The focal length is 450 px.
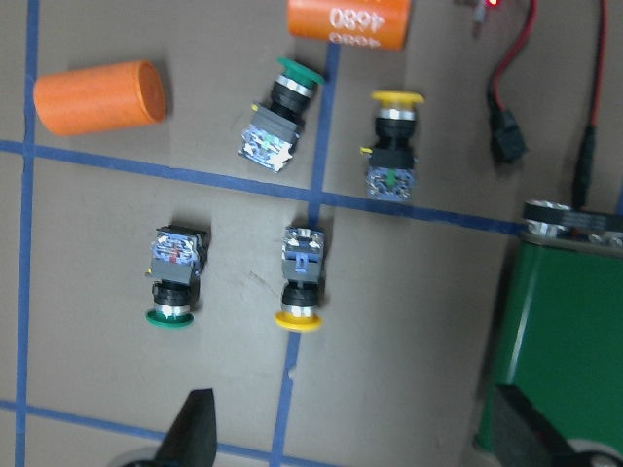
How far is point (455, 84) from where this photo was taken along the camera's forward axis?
0.344 metres

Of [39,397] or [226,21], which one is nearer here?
[226,21]

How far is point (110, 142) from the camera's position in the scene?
0.371 m

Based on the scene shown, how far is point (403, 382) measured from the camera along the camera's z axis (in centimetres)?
39.0

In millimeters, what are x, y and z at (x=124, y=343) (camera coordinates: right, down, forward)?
(-169, 96, 400)

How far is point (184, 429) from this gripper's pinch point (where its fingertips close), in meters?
0.062

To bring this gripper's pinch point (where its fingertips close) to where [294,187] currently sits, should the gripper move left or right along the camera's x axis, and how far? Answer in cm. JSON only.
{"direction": "left", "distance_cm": 2.8}

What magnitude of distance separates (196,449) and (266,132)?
247mm

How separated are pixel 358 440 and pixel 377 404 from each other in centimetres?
3.9

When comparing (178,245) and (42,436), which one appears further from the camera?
(42,436)

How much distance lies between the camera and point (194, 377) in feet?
1.318

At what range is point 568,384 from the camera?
0.305m

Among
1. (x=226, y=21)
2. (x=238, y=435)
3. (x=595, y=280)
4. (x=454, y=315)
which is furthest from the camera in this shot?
(x=238, y=435)

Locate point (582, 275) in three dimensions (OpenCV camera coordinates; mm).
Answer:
(174, 26, 292)

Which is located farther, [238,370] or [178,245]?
[238,370]

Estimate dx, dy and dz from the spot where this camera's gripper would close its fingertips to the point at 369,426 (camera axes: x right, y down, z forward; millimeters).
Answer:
(36, 112, 239)

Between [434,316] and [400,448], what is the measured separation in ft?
0.412

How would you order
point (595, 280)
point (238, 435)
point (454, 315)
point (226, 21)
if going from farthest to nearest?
point (238, 435) → point (454, 315) → point (226, 21) → point (595, 280)

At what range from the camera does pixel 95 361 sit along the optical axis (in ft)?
1.329

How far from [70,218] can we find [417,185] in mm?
291

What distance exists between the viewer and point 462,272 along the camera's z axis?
369 millimetres

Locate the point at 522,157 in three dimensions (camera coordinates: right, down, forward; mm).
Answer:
(161, -61, 350)

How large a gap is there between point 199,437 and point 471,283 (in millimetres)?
293

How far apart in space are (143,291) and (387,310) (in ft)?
0.690

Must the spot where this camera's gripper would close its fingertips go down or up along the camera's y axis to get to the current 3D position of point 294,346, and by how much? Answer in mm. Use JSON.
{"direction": "down", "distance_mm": 39}

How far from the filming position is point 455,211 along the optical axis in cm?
36.1

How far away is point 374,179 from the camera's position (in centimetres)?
33.4
